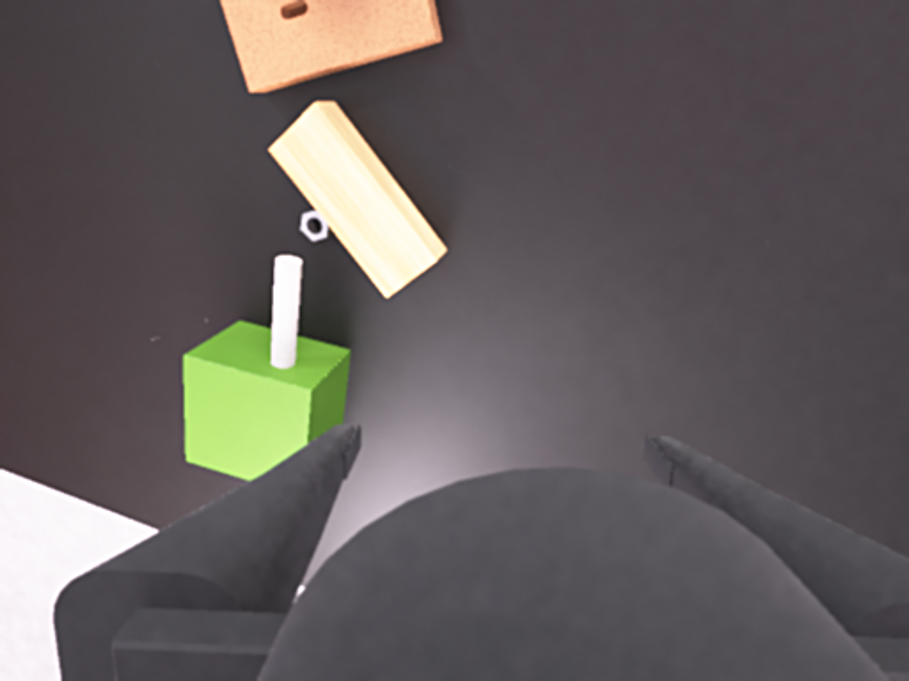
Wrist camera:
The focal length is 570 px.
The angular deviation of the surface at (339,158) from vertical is 90 deg.
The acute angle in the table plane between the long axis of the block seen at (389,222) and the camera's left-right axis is 52 deg.
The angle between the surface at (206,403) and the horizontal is 0 deg.
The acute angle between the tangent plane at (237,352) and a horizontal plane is 90 deg.
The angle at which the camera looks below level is 64 deg.
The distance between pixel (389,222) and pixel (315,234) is 55 mm.
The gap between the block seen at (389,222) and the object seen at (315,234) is 7 mm.
